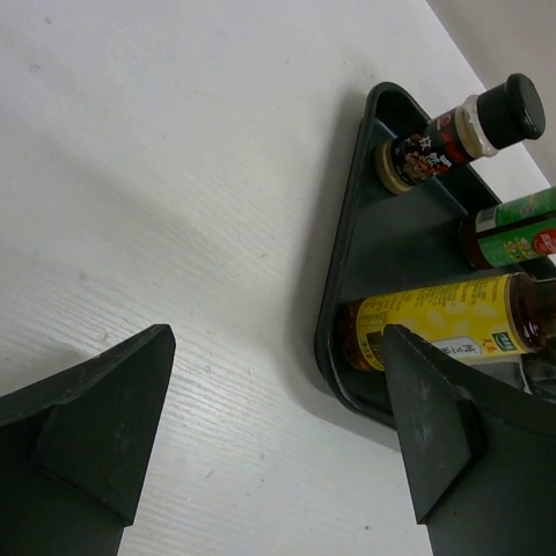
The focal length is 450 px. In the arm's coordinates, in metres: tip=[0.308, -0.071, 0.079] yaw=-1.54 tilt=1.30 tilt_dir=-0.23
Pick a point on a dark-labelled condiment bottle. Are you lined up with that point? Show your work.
Dark-labelled condiment bottle: at (492, 121)
Going straight down, the gripper lands at: (173, 358)
Gap right in the image ≈ 0.145 m
Gap up in the image ≈ 0.145 m
Image right, in the arm's axes = (cos(yaw), sin(yaw)) = (cos(-1.54), sin(-1.54)) = (0.031, -1.000)
Image up, in the arm's axes = (-sin(yaw), cos(yaw)) = (1.000, 0.031)
Move = gap right · image right + gap up · image up = 0.145 · (0.031, -1.000) + 0.145 · (1.000, 0.031) = (0.149, -0.141) m
New position = tip + move = (0.308, -0.071) + (0.149, -0.141) = (0.457, -0.212) m
Length of the move = √(0.149² + (-0.141)²) = 0.205 m
Lined up (within 0.02 m)? 0.205 ≥ 0.02, so no
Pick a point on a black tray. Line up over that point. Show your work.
Black tray: at (397, 243)
Going straight down, the gripper lands at: (173, 358)
Gap right in the image ≈ 0.168 m
Gap up in the image ≈ 0.100 m
Image right, in the arm's axes = (cos(yaw), sin(yaw)) = (cos(-1.54), sin(-1.54)) = (0.031, -1.000)
Image up, in the arm's axes = (-sin(yaw), cos(yaw)) = (1.000, 0.031)
Move = gap right · image right + gap up · image up = 0.168 · (0.031, -1.000) + 0.100 · (1.000, 0.031) = (0.105, -0.165) m
New position = tip + move = (0.308, -0.071) + (0.105, -0.165) = (0.413, -0.236) m
Length of the move = √(0.105² + (-0.165)²) = 0.196 m
Lined up before the move (within 0.02 m)? 0.196 ≥ 0.02, so no
